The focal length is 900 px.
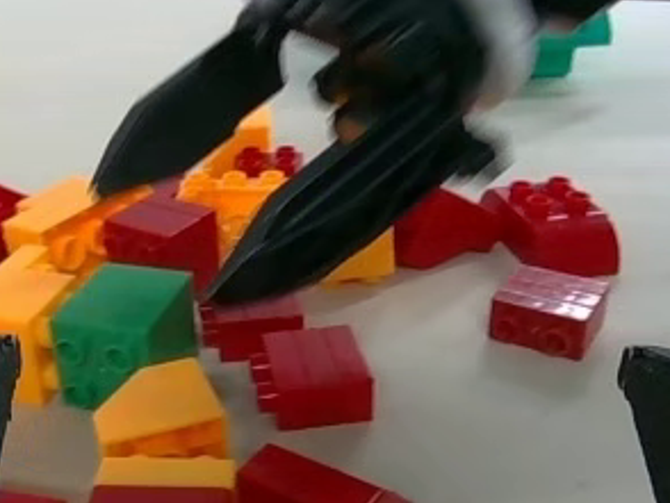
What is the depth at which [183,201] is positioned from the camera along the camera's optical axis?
334 millimetres

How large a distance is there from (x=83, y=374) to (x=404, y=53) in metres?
0.132

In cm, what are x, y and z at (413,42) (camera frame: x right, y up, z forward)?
(1.9, 5.2, 23.1)

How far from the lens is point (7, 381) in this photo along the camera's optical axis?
0.097 m

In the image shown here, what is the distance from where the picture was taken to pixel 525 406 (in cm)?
28.2

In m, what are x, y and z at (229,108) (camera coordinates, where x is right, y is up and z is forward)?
(-0.033, 0.044, 0.279)

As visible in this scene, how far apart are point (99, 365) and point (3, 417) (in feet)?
0.563

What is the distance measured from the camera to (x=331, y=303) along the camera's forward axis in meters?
0.335

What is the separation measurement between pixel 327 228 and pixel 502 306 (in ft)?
0.298

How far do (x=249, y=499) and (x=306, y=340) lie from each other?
0.261 ft

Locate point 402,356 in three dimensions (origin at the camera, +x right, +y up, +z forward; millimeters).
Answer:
(22, -36, 306)

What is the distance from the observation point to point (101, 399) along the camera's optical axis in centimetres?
26.8

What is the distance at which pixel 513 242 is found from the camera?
0.353m

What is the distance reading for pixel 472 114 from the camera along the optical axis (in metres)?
0.245

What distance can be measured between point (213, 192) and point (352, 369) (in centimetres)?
11.7

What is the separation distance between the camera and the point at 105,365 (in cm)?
25.9

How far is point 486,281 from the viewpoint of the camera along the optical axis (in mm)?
352

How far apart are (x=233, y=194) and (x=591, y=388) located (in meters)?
0.149
